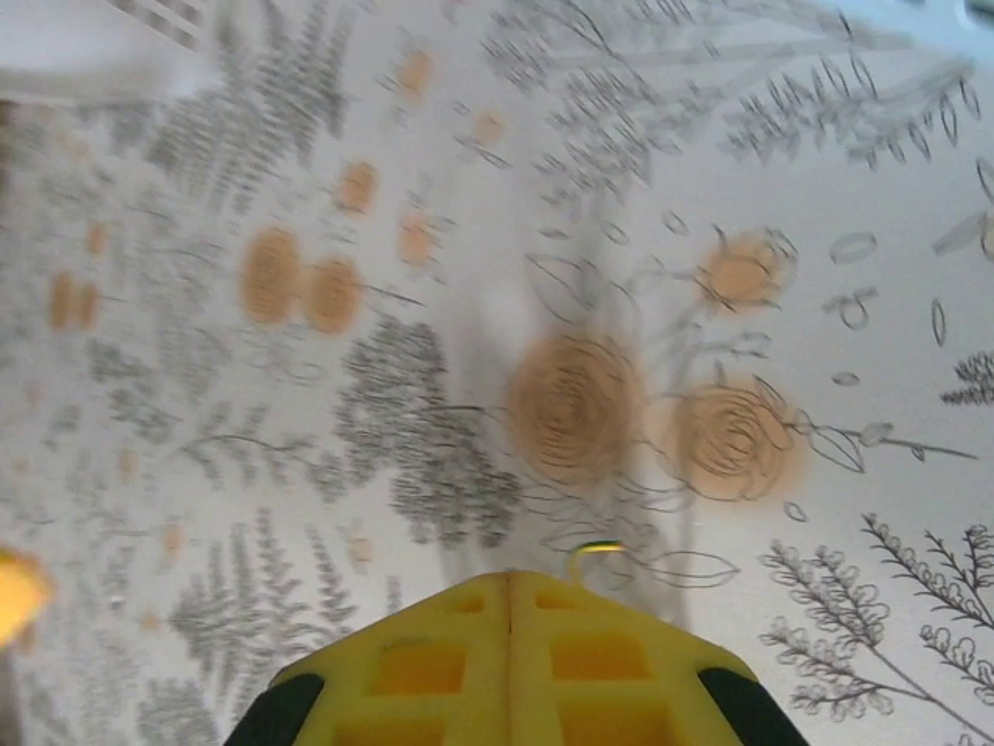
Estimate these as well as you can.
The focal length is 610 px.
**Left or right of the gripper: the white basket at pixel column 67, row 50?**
left

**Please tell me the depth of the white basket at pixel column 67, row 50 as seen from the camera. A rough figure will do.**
218 millimetres

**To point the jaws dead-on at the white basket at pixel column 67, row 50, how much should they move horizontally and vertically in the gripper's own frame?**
left: 158 millimetres, then up: 85 millimetres

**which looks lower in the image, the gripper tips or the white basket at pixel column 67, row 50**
the gripper tips

